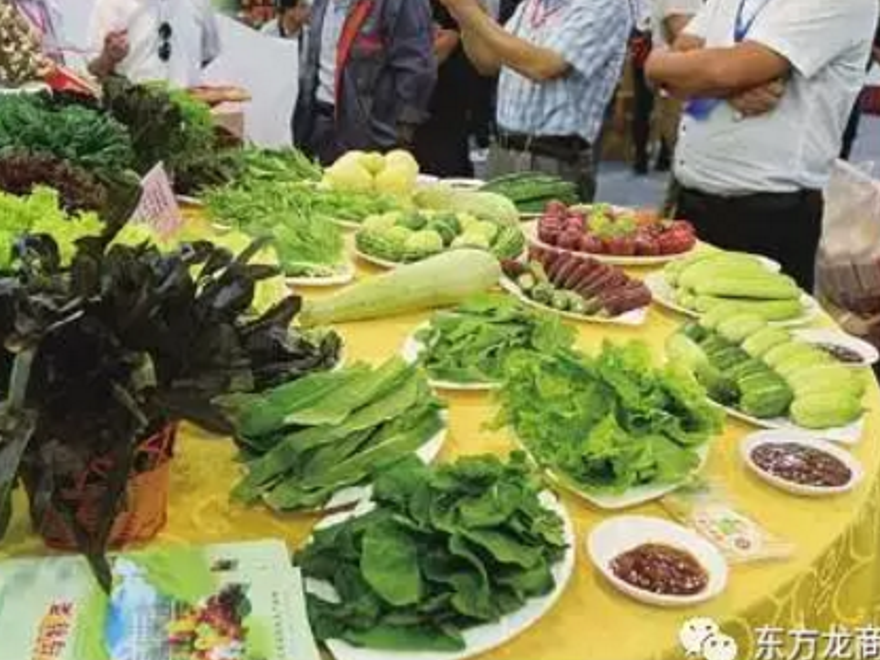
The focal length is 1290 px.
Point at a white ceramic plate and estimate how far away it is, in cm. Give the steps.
Pixel: (474, 633)
Edges: (326, 644), (572, 578)
Apparent size = √((572 − 326)² + (644 − 578)²) = 255 px
Physical size ≈ 28.6 cm
Distance from the camera = focal length × physical size / apparent size = 1290 × 28.6 / 255 = 144.7 cm
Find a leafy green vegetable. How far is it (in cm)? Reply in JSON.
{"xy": [98, 371], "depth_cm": 149.4}
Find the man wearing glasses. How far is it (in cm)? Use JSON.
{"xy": [551, 41], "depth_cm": 304.8}
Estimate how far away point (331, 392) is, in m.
1.699
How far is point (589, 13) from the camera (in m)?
3.004
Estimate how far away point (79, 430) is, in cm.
148.2
